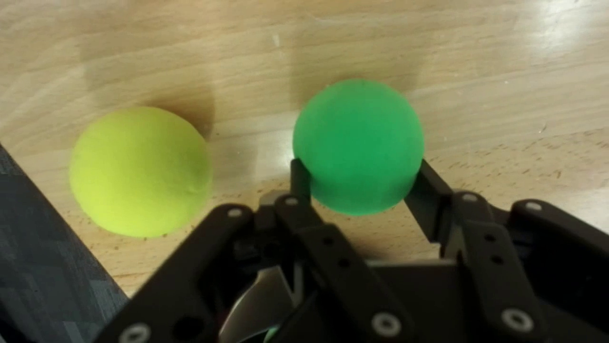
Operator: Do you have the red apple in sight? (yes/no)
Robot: No
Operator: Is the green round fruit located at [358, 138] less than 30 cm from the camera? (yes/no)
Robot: Yes
